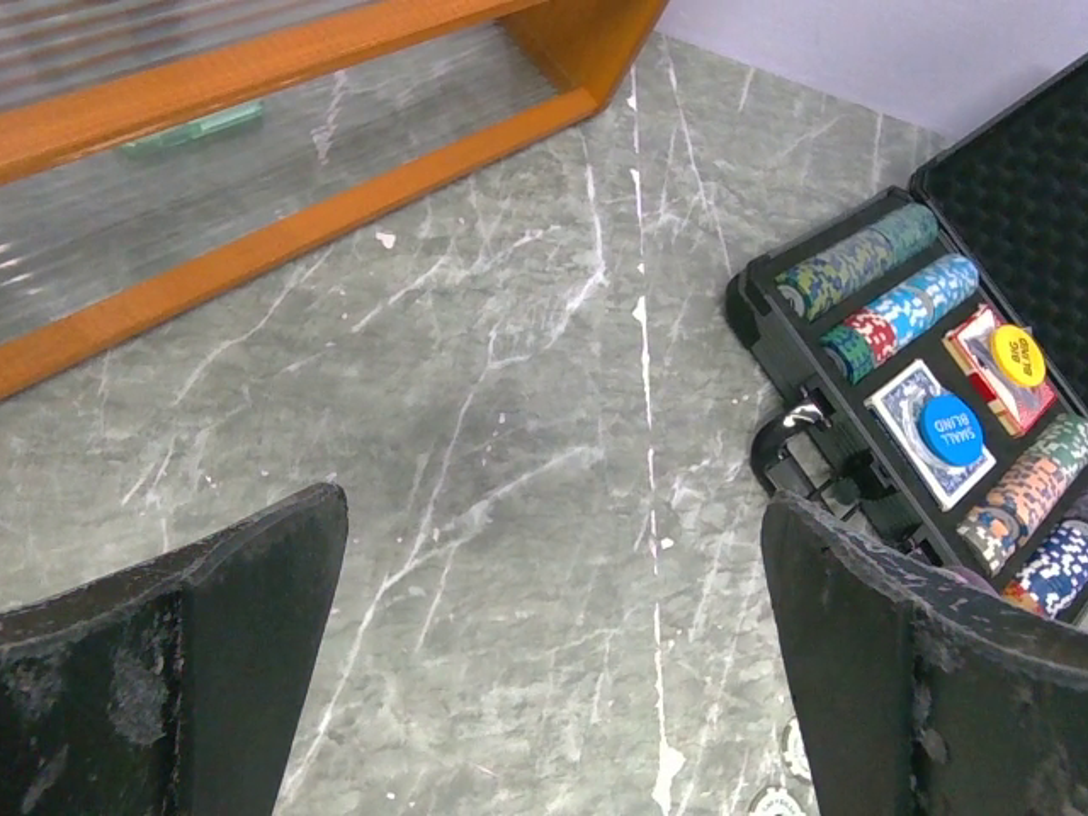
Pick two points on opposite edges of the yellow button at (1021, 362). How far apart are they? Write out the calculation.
Physical size ≈ 5.1 cm
Opposite edges: (998, 327), (1037, 385)
Size in the image = √((1037 - 998)² + (385 - 327)²) = 70 px
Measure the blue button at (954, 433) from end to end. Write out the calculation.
Physical size ≈ 5.1 cm
Opposite edges: (923, 403), (978, 457)
Size in the image = √((978 - 923)² + (457 - 403)²) = 77 px
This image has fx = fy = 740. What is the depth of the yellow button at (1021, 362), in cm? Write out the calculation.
Depth = focal length × physical size / size in the image = 740 × 5.1 / 70 = 53.9 cm
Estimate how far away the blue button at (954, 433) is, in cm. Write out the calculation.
Depth = focal length × physical size / size in the image = 740 × 5.1 / 77 = 49.0 cm
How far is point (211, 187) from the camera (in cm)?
42.8
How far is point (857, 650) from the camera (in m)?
0.10
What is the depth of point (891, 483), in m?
0.48
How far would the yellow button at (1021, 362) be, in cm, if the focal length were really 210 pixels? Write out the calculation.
Depth = focal length × physical size / size in the image = 210 × 5.1 / 70 = 15.3 cm
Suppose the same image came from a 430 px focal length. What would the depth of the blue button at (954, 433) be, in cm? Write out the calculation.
Depth = focal length × physical size / size in the image = 430 × 5.1 / 77 = 28.5 cm
